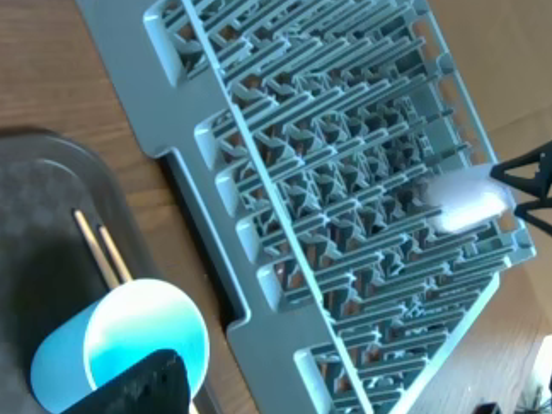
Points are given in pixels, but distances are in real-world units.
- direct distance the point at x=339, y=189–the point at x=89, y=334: 35.8 centimetres.
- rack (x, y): x=305, y=135
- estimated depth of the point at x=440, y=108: 78.5 centimetres.
